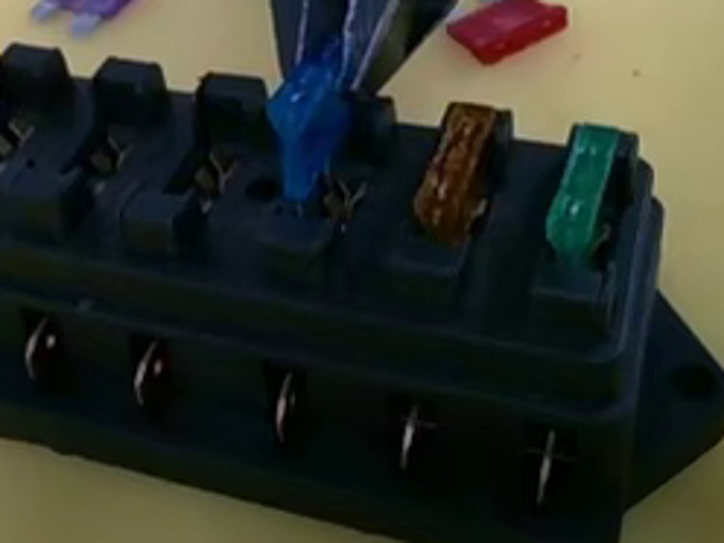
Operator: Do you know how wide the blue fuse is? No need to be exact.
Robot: around 10 millimetres
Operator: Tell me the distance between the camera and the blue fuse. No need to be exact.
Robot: around 134 millimetres
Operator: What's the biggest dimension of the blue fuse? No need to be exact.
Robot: around 17 millimetres
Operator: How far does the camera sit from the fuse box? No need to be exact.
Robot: around 131 millimetres
